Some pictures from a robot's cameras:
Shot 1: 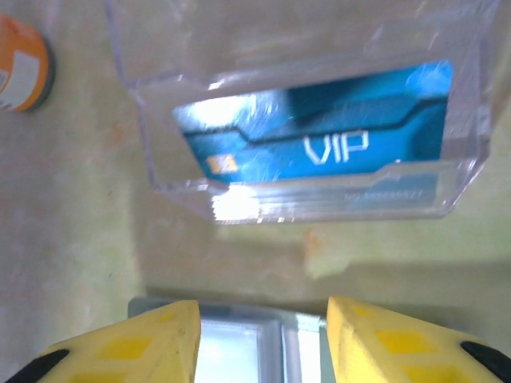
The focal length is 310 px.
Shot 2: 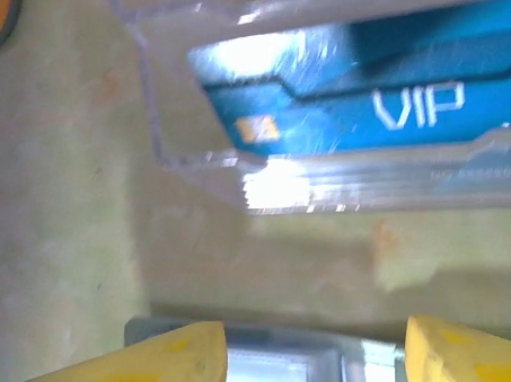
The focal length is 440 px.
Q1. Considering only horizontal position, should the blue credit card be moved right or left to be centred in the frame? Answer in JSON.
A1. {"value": "left"}

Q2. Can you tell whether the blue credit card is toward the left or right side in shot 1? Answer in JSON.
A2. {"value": "right"}

